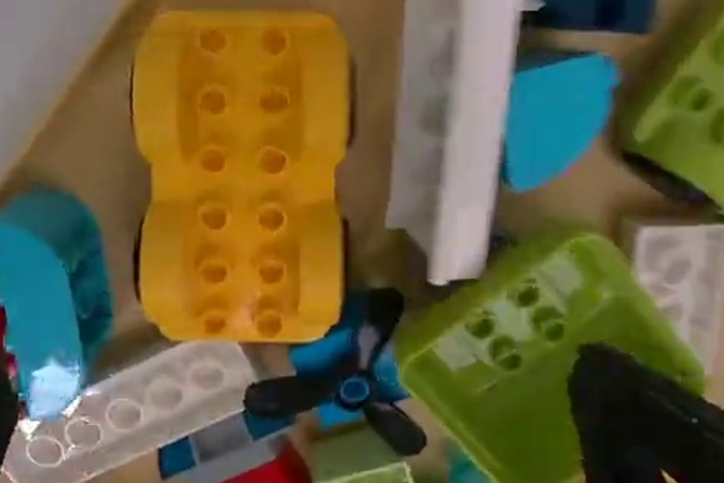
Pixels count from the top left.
1. Would pulling the teal block @ (49,297) to the right bring it closer to the centre of the photo?
yes
2. Would the claim 'the teal block @ (49,297) sits to the left of the white panel block @ (456,74) from the camera's view' be accurate?
yes
3. To hold on to the green block @ (530,348) for as long as possible while panning, which way should the camera go, left or right?
right
4. Of the left or right border of the picture, which does the green block @ (530,348) sit nearer to?
right
